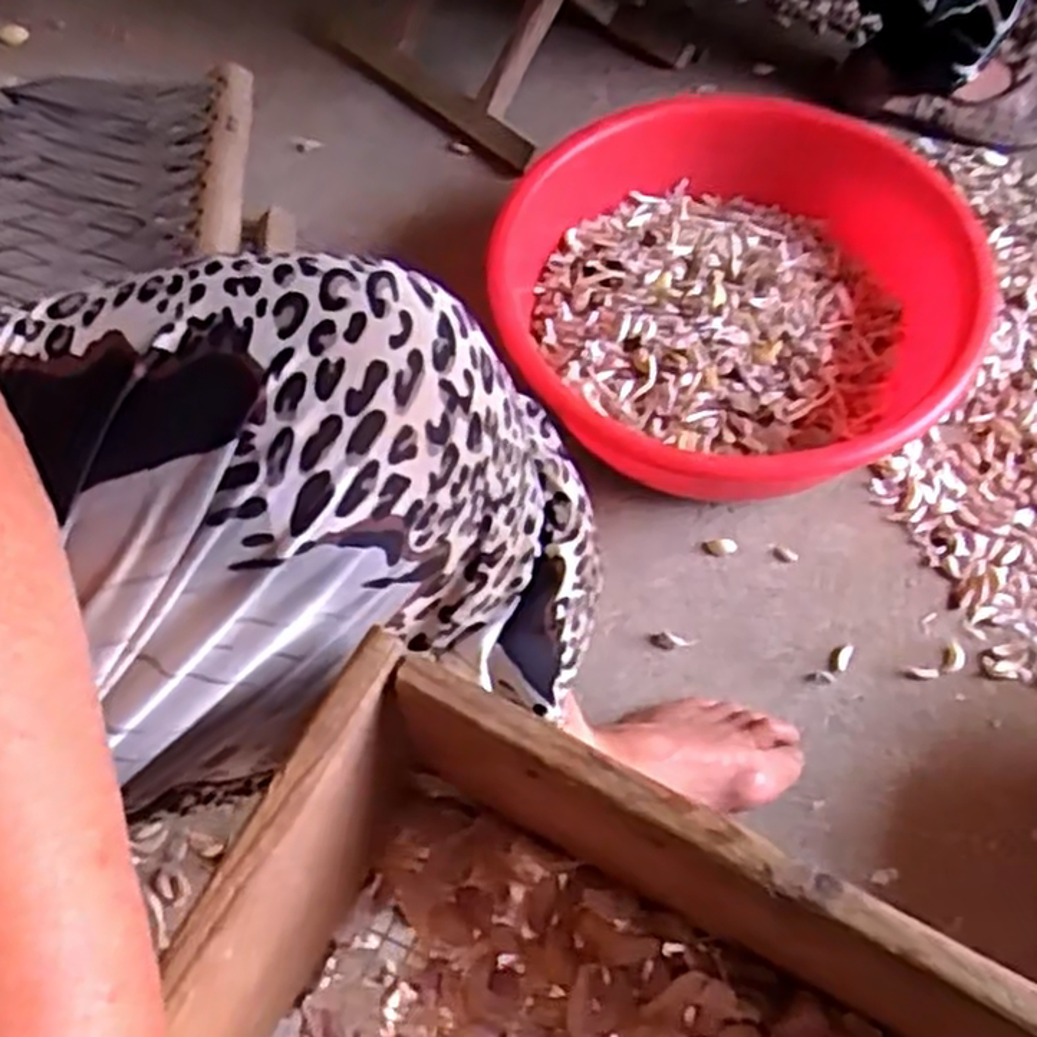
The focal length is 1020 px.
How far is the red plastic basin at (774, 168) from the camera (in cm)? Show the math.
Edges: (486, 295), (998, 298)
Actual size ≈ 41.9 cm
Size in pixels = √((998 - 486)² + (298 - 295)²) = 512 px
Depth = focal length × actual size / size in pixels = 1020 × 41.9 / 512 = 83.5 cm
